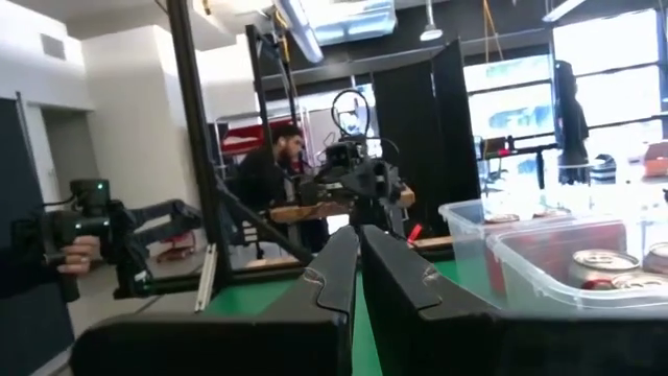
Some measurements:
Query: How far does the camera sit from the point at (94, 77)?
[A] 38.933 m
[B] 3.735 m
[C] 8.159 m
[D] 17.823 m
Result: B
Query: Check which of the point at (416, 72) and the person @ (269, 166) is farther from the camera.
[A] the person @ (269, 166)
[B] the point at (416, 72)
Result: B
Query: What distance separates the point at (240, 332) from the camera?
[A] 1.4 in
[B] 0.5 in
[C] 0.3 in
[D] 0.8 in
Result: A
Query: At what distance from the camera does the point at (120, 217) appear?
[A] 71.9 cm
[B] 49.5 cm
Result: A
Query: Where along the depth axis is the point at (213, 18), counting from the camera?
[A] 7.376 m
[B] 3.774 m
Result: B
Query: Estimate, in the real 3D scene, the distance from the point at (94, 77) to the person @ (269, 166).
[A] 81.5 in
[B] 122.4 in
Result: B
